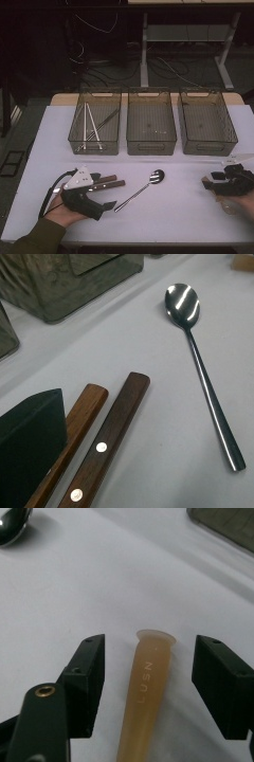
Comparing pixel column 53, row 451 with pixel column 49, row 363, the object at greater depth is pixel column 49, row 363.
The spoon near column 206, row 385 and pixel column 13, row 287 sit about 18.7 cm from each other.
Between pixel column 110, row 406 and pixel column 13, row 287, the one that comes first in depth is pixel column 110, row 406.
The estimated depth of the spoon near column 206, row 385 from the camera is 17.1 cm.
